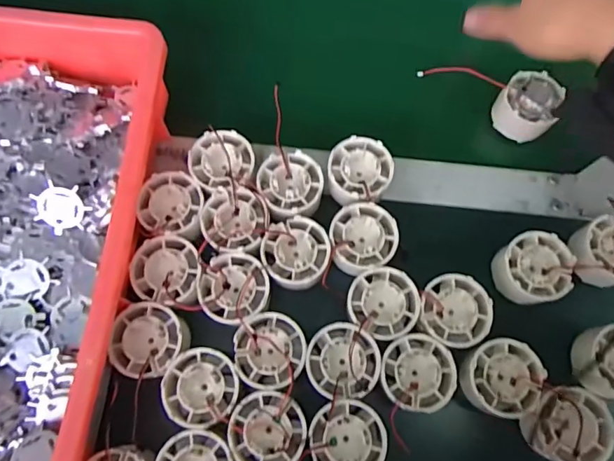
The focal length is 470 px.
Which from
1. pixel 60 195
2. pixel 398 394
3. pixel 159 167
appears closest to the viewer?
pixel 398 394

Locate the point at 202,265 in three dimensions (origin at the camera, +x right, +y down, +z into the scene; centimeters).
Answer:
(-7.8, 2.6, 35.1)

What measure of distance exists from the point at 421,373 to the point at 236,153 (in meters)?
0.221

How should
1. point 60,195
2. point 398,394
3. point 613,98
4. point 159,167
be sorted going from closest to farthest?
1. point 613,98
2. point 398,394
3. point 60,195
4. point 159,167

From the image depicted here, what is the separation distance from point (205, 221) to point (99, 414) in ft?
0.502

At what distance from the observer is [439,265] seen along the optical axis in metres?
0.385

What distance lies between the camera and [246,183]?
1.232 ft

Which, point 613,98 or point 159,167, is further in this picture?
point 159,167

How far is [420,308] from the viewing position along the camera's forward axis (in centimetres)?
34.1

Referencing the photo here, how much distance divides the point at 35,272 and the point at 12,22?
23.8 cm

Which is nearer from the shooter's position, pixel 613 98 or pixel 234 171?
pixel 613 98

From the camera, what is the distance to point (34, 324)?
0.359 m

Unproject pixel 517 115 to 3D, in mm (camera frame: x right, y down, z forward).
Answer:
(181, -99, 401)

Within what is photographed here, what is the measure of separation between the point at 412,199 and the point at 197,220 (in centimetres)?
18.0

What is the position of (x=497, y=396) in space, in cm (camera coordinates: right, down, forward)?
(13.3, 11.6, 32.4)

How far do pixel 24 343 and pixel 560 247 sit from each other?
410 millimetres

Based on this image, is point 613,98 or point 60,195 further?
point 60,195

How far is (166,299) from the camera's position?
1.132 ft

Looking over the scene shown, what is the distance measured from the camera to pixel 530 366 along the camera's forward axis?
0.331m

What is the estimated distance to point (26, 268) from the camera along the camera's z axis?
36.5cm

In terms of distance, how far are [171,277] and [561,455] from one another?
298mm

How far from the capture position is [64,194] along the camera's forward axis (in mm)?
363

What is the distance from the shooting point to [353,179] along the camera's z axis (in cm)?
38.6
